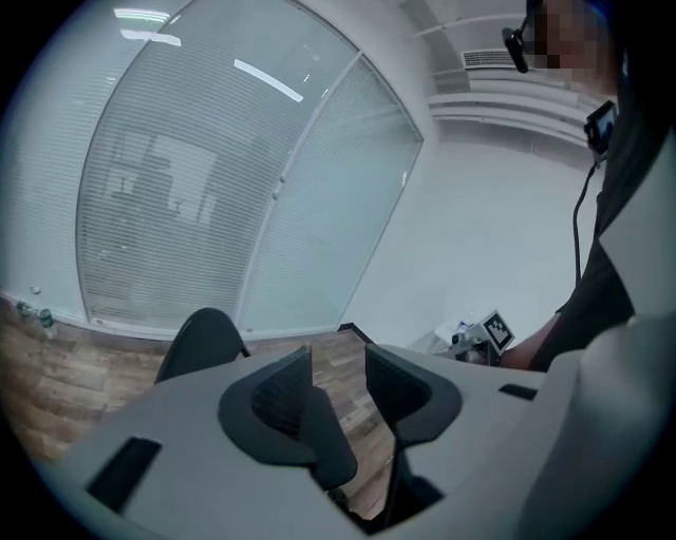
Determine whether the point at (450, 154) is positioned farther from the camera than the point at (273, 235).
yes

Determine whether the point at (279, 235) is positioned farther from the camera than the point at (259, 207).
yes

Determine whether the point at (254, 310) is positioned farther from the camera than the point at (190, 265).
yes

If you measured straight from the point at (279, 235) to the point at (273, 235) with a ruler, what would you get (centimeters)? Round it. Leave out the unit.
5

